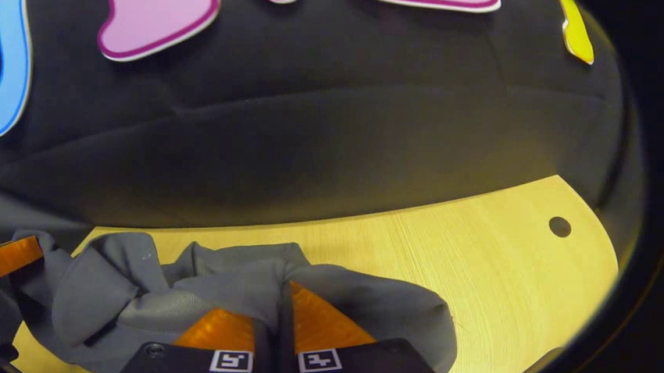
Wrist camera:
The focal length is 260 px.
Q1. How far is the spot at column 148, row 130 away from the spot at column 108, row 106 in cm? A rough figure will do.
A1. ~6 cm

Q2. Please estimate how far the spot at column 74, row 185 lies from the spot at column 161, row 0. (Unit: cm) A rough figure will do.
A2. Best guess: 37 cm.

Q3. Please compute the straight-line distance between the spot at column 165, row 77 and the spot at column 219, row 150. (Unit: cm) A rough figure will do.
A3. 10 cm

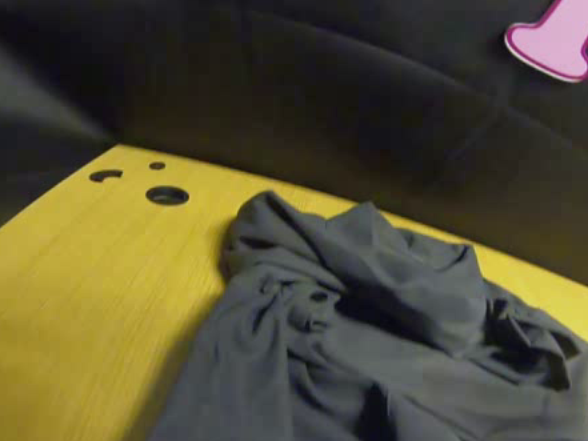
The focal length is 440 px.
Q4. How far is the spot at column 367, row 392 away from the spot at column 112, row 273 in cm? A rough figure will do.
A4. ~25 cm

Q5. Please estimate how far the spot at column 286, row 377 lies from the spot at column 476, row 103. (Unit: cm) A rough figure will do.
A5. Best guess: 42 cm.

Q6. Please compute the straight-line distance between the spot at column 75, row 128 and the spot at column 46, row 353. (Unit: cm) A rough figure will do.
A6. 45 cm

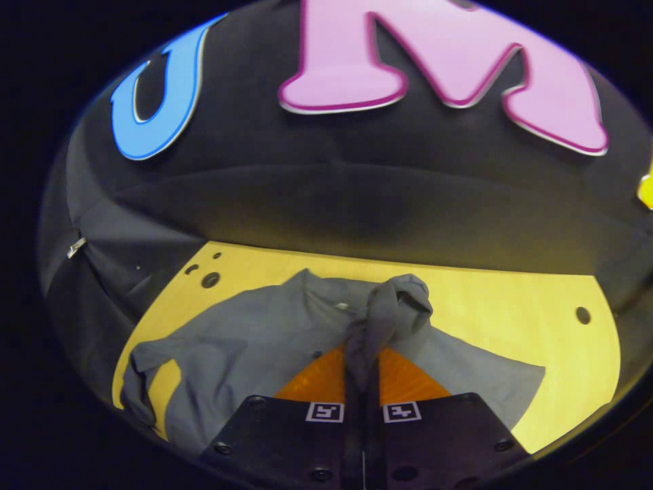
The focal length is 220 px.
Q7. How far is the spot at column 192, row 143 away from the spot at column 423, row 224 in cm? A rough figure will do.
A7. ~36 cm

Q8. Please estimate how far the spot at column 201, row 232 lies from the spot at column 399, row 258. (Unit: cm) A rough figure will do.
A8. Best guess: 49 cm.

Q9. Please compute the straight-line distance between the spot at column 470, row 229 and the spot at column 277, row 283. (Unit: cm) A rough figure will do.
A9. 34 cm

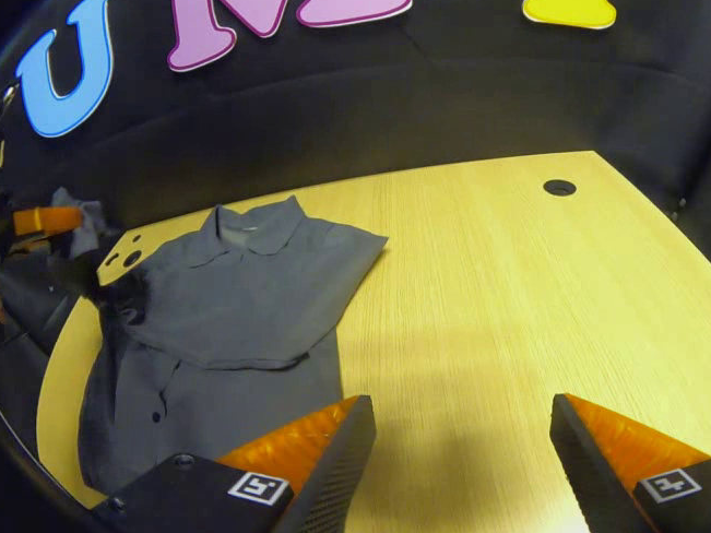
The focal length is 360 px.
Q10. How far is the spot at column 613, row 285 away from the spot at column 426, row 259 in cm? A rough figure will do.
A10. ~23 cm

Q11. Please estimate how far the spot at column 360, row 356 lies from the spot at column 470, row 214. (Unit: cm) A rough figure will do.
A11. Best guess: 28 cm.

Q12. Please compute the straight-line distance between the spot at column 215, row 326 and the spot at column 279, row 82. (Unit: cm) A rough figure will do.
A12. 39 cm

